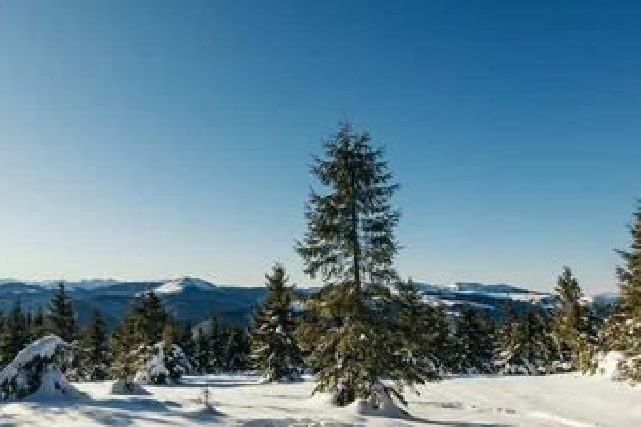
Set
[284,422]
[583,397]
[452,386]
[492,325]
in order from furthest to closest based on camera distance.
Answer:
[492,325] → [452,386] → [583,397] → [284,422]

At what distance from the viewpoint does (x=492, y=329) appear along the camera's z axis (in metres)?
59.4

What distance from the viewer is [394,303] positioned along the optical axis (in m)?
15.3

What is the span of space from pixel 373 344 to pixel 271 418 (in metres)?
3.82

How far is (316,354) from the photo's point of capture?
50.9 ft

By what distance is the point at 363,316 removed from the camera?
14819 mm

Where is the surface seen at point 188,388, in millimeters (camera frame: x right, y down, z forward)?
(-6540, 8520, 22095)

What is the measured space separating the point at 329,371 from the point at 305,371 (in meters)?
30.2

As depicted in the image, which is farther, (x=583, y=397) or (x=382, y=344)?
(x=583, y=397)

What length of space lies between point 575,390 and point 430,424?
30.3 ft

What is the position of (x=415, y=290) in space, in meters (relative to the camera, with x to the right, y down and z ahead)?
(3.33, 2.93, 18.74)

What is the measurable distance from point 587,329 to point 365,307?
2938 cm

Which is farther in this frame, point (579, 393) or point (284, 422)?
point (579, 393)

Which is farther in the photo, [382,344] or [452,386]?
[452,386]

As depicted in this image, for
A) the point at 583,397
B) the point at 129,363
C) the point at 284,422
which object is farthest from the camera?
the point at 129,363

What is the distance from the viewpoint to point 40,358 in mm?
15337

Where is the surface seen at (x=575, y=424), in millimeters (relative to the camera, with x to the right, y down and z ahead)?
(6899, 5930, 14580)

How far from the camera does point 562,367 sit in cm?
4422

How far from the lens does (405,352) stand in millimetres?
15001

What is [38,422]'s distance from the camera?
35.3ft

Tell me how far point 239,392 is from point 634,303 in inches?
608

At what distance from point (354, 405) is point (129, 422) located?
21.1 ft

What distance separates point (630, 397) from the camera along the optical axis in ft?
56.6
